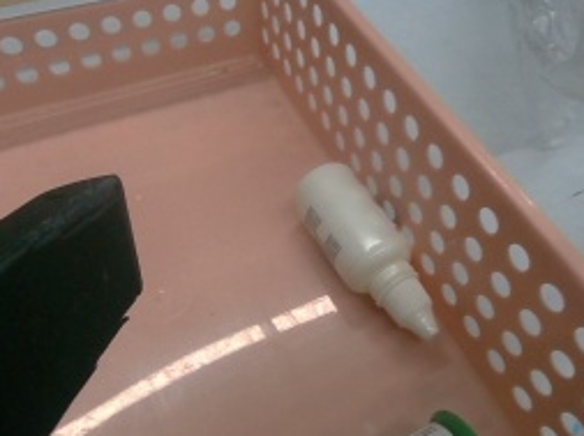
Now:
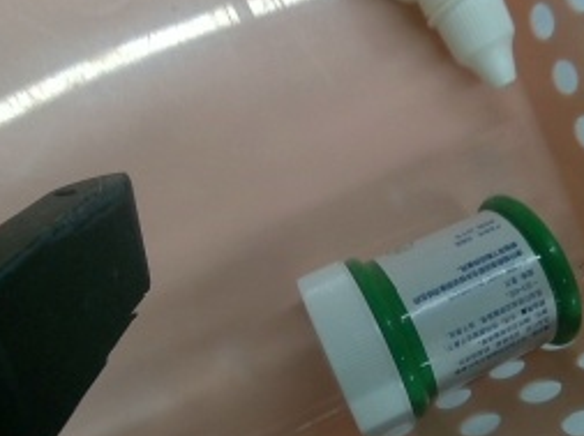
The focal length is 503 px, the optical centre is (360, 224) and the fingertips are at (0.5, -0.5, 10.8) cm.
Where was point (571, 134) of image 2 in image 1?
[488, 364]
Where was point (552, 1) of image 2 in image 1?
[450, 281]
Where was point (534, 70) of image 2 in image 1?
[454, 325]
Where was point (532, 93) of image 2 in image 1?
[458, 341]
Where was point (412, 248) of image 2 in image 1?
out of view
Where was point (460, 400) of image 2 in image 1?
out of view
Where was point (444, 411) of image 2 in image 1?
out of view
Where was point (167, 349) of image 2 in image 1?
out of view
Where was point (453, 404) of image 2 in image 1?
out of view
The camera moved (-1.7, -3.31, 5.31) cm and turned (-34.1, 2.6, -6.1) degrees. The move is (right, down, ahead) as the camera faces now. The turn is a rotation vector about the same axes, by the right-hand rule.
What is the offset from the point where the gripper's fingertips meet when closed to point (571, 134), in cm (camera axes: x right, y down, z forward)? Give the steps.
Match in image 1: (488, 364)
Lens distortion: small
With the camera's turn undone = (488, 364) rotated by (34.1, -2.6, 6.1) degrees = (465, 68)
Shift in x = 465 - 571 = -106 px
Pixels from centre = 465 - 360 = 105 px
Depth = (focal length × move right - pixels from centre × move ahead) / shift = (503 × (-1.7) - 105 × 5.31) / (-106) = (-855.1 - 557.55) / (-106) = -1412.65 / (-106) = 13.3 cm
Right of the camera = (x - centre x) × depth / focal length = (571 - 360) × 13.3 / 503 = 5.6 cm
Down from the camera = (y - centre y) × depth / focal length = (134 - 224) × 13.3 / 503 = -2.4 cm
From the fingertips = (right, down, depth) - fingertips = (5.6, -2.4, 13.3) - (0.5, -0.5, 10.8) = (5.1, -1.9, 2.5) cm
Between the fingers? no
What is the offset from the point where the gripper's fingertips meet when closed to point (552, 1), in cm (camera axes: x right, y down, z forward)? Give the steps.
Match in image 1: (450, 281)
Lens distortion: small
With the camera's turn undone = (450, 281) rotated by (34.1, -2.6, 6.1) degrees = (445, -28)
Shift in x = 445 - 552 = -107 px
Pixels from centre = 445 - 360 = 85 px
Depth = (focal length × move right - pixels from centre × move ahead) / shift = (503 × (-1.7) - 85 × 5.31) / (-107) = (-855.1 - 451.35) / (-107) = -1306.45 / (-107) = 12.2 cm
Right of the camera = (x - centre x) × depth / focal length = (552 - 360) × 12.2 / 503 = 4.7 cm
Down from the camera = (y - centre y) × depth / focal length = (1 - 224) × 12.2 / 503 = -5.4 cm
From the fingertips = (right, down, depth) - fingertips = (4.7, -5.4, 12.2) - (0.5, -0.5, 10.8) = (4.2, -4.9, 1.4) cm
Between the fingers? no
